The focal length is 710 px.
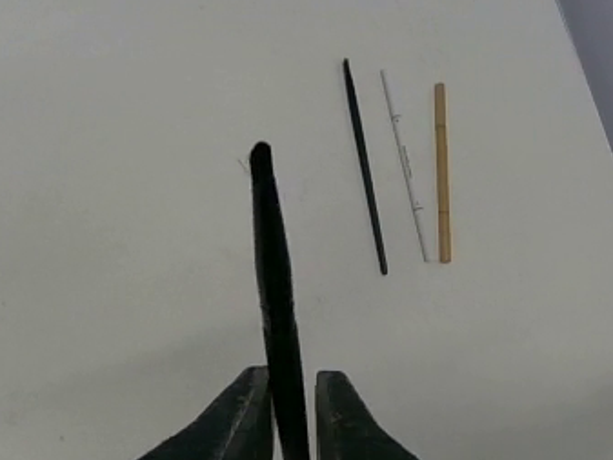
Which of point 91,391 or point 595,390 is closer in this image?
point 91,391

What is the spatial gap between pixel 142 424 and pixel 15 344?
3.05 inches

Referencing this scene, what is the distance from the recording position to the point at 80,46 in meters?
0.42

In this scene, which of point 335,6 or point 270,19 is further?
point 335,6

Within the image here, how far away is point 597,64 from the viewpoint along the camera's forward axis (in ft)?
2.50

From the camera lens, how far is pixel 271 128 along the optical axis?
48.3cm

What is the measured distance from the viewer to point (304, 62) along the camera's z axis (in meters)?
0.52

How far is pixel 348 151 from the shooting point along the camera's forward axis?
0.51 m

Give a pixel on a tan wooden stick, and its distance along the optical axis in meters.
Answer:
(441, 173), 0.559 meters

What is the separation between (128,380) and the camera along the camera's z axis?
378mm

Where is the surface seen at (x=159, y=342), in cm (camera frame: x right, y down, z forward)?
(-8.2, 6.3, 39.4)

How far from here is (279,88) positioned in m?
0.50

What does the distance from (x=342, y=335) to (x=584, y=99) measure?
0.40m

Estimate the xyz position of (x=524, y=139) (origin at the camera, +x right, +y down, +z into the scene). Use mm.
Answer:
(193, -79, 633)

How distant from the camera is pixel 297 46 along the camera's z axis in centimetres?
51.7

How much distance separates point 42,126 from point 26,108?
0.041 feet

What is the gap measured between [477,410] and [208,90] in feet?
0.96

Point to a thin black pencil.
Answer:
(275, 273)

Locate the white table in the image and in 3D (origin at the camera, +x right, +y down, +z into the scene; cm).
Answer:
[20, 219], at (-14.9, -0.5, 37.5)

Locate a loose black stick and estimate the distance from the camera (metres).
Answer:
(364, 168), 0.516 metres

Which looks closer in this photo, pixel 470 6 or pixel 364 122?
pixel 364 122
